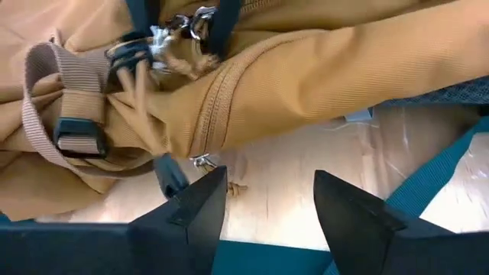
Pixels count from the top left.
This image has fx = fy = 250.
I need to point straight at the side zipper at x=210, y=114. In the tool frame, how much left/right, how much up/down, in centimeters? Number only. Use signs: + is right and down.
(-2.7, -2.8)
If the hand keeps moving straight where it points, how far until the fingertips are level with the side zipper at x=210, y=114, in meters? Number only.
0.013
